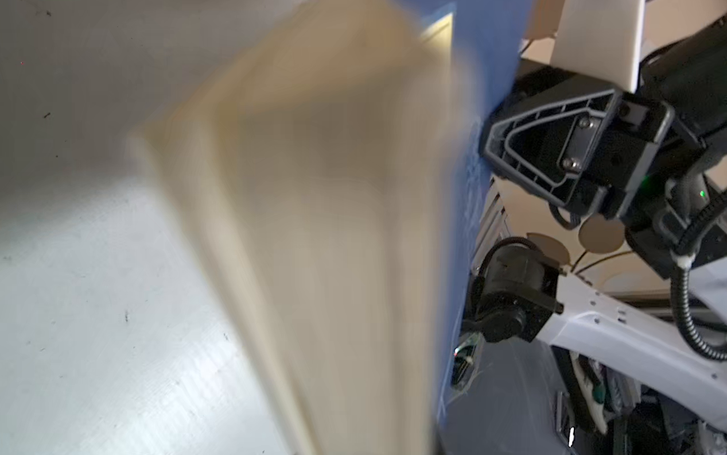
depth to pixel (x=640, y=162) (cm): 18.8
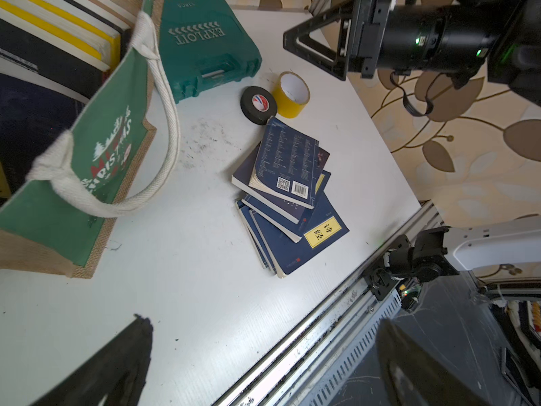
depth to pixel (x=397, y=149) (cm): 76.2
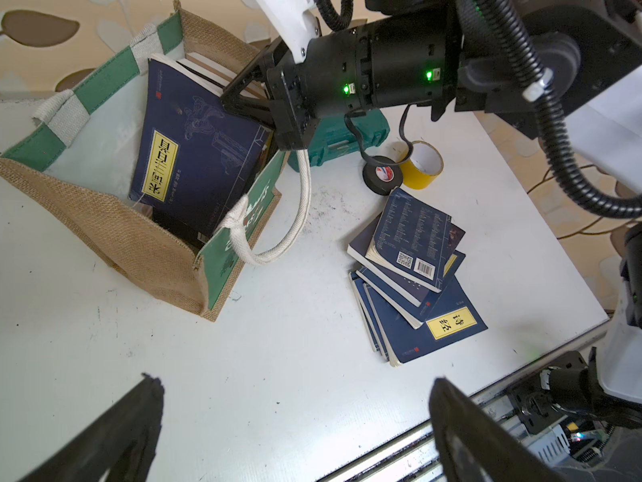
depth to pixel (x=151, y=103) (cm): 29.3
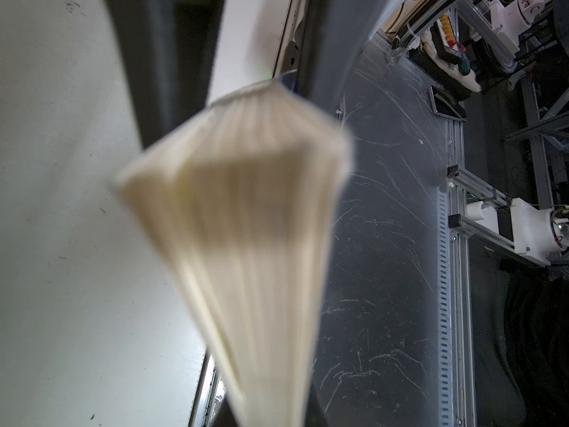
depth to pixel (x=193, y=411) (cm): 28.1
